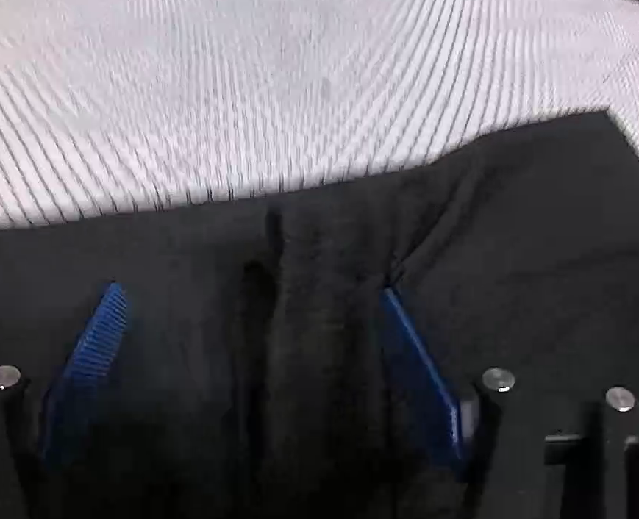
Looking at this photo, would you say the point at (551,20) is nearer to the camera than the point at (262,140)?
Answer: Nope.
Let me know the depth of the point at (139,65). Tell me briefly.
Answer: About 25.9 cm.
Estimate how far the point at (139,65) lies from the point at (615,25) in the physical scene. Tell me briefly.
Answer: 56.4 cm
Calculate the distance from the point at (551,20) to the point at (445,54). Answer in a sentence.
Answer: The distance is about 19.4 cm.
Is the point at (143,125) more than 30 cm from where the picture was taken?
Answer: Nope.
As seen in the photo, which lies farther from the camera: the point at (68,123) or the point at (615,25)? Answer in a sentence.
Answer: My answer is the point at (615,25).
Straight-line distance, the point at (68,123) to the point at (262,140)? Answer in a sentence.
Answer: I'd say 11.4 cm.
